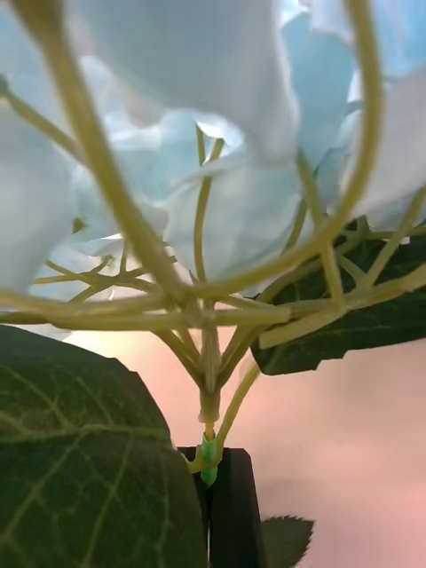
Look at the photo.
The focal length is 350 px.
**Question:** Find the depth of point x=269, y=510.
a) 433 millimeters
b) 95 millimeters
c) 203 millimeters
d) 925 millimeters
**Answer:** c)

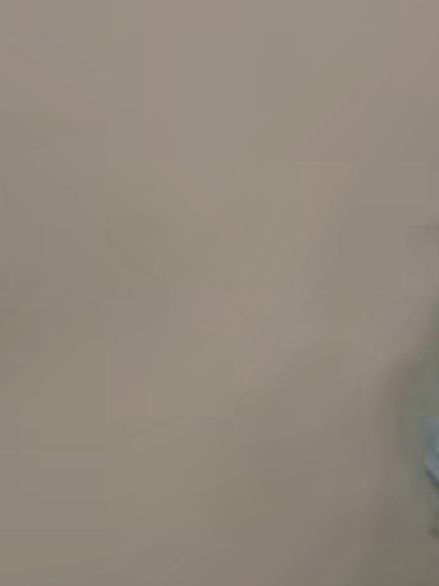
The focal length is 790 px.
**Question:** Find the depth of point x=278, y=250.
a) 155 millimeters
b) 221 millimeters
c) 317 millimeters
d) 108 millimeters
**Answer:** c)

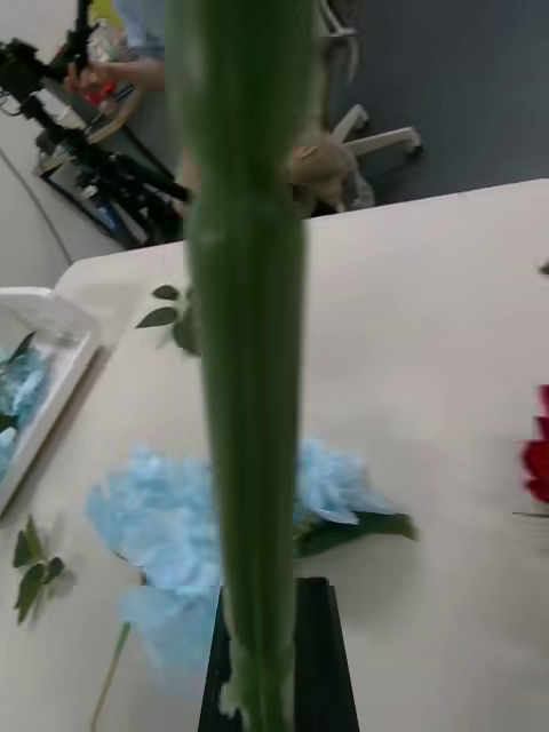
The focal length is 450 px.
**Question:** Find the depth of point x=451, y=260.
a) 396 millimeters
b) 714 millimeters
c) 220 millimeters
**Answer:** a)

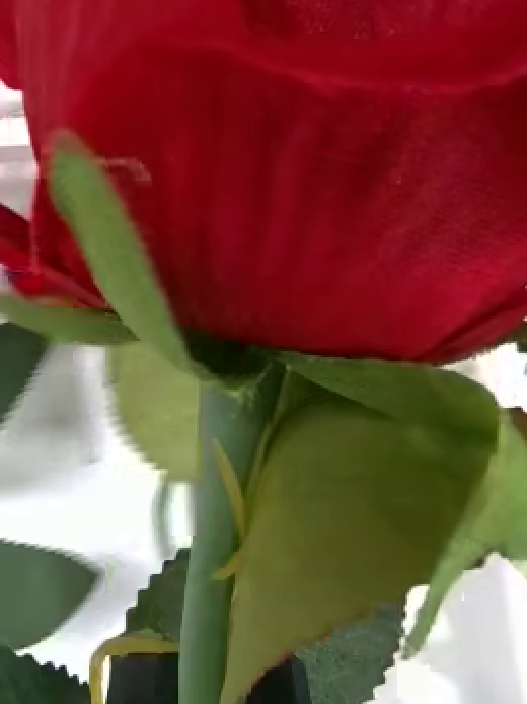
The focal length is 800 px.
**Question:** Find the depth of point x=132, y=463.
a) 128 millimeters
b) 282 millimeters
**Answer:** b)

